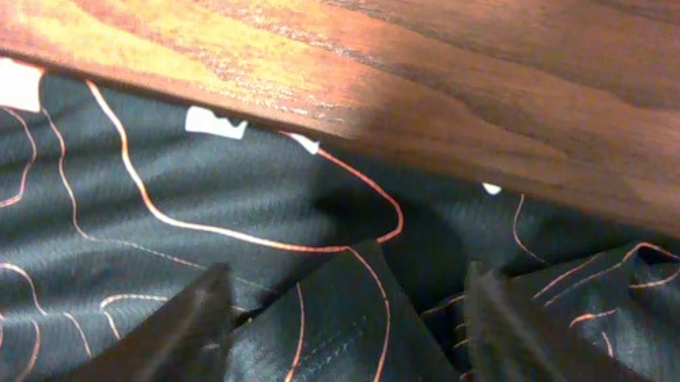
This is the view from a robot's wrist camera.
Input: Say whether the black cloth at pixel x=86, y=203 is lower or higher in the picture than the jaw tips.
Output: Higher.
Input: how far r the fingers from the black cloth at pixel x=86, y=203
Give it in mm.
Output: Around 95 millimetres.
